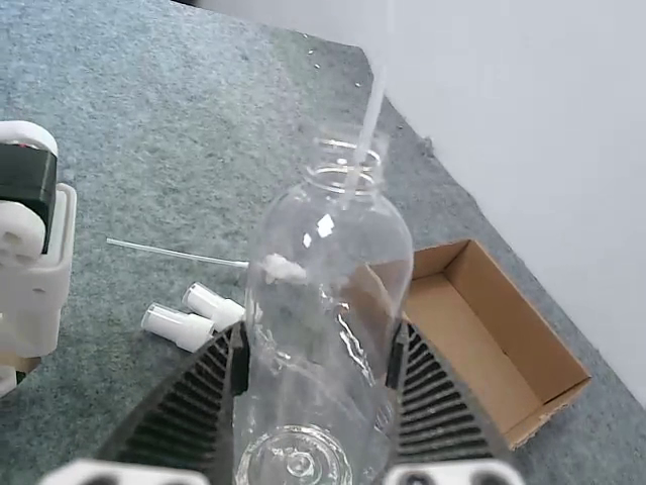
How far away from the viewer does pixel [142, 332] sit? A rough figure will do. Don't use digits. Twenty-eight centimetres.
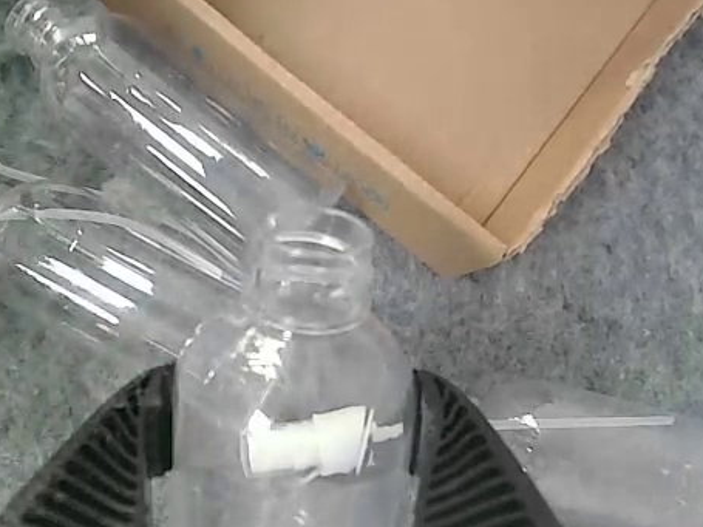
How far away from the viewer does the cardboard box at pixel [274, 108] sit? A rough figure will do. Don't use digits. Twenty-one centimetres.
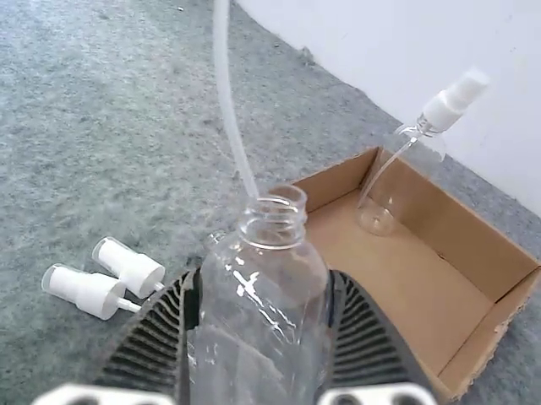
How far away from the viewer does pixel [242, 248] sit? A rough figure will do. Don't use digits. Twelve centimetres.
